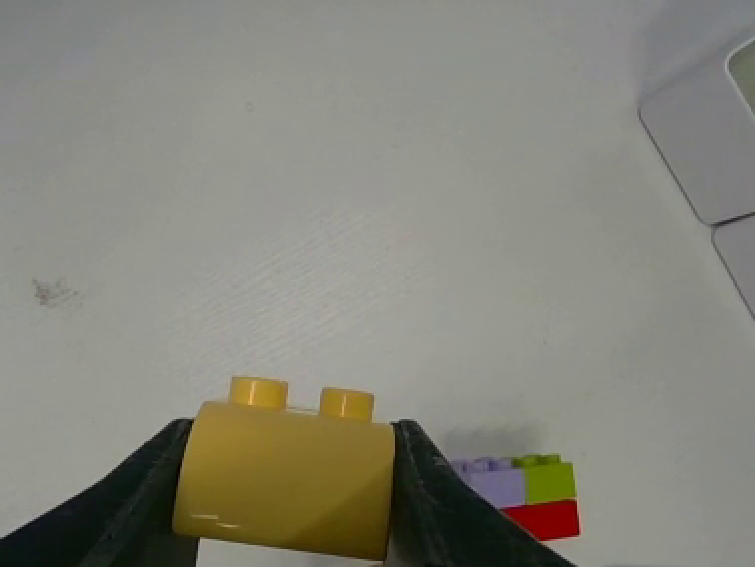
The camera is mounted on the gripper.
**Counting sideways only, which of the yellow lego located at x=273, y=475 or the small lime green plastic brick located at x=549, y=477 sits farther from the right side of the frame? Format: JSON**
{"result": "the yellow lego"}

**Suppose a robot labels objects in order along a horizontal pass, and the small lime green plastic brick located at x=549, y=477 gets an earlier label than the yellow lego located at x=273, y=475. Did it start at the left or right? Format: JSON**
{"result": "right"}

